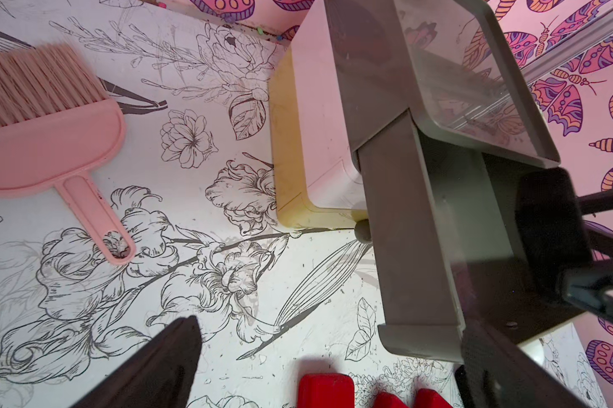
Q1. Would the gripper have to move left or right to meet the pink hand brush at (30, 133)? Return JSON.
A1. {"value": "left"}

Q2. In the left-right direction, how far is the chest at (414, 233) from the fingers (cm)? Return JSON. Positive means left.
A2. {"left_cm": -4.6}

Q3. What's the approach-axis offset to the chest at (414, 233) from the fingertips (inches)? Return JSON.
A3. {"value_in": 2.7}

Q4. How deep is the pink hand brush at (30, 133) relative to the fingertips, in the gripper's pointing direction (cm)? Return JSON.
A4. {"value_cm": 15.4}

